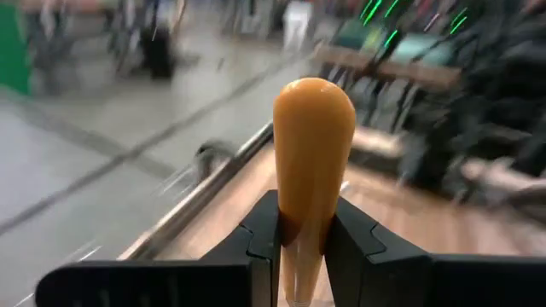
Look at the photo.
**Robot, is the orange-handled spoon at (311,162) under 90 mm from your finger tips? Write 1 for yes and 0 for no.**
1

